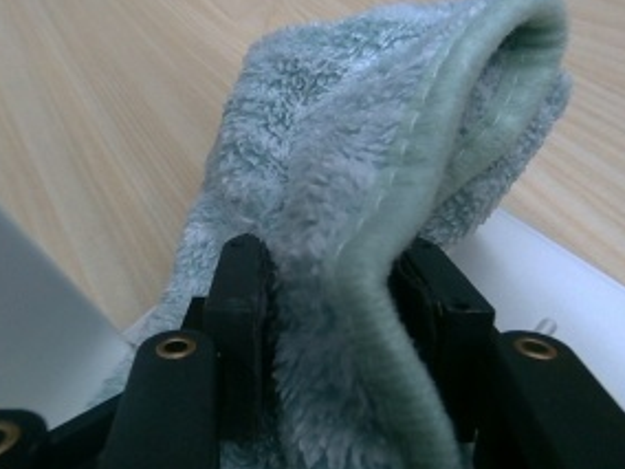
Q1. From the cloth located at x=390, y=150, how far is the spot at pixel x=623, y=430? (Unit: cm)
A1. approx. 5.2 cm

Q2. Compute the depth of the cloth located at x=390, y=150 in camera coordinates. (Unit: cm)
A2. approx. 8.5 cm

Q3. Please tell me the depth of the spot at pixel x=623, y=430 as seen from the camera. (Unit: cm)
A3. approx. 5.4 cm

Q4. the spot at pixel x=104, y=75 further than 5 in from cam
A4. yep

